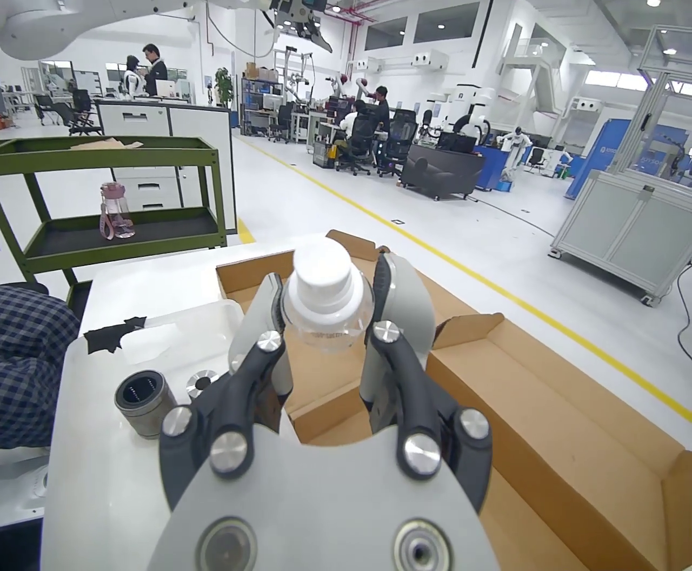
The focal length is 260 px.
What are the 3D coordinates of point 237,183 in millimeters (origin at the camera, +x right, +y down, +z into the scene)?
(-1246, -1148, 3127)

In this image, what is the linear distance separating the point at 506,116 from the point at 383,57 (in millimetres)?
3407

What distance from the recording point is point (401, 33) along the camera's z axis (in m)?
5.92

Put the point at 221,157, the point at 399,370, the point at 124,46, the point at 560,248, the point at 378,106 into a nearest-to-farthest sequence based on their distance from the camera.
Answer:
the point at 399,370 → the point at 221,157 → the point at 560,248 → the point at 378,106 → the point at 124,46

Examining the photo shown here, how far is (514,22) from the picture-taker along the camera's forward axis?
14.532ft

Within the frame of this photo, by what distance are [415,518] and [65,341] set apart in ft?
2.69

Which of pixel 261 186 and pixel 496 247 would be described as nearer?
pixel 496 247

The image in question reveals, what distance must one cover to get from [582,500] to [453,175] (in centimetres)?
397.1

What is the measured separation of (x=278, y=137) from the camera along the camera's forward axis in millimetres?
5971

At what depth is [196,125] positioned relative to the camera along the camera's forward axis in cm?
162.8

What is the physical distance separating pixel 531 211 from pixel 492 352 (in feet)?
16.05

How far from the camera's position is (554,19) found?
162.43 inches

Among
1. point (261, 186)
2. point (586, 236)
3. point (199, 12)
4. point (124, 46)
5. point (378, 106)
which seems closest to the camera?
point (586, 236)

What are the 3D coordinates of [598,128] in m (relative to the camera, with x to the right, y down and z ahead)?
(6.135, -3.516, 5.476)

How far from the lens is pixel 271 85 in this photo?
18.891ft

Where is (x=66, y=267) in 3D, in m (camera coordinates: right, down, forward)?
(-0.903, -0.033, 0.806)

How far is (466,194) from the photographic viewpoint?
395.0 centimetres

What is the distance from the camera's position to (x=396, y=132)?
4.33m

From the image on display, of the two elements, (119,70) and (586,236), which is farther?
(119,70)

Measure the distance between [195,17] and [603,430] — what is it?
867.0cm

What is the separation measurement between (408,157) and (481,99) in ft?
3.82

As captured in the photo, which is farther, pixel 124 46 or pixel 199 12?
pixel 199 12

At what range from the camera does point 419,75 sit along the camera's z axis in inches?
230.02
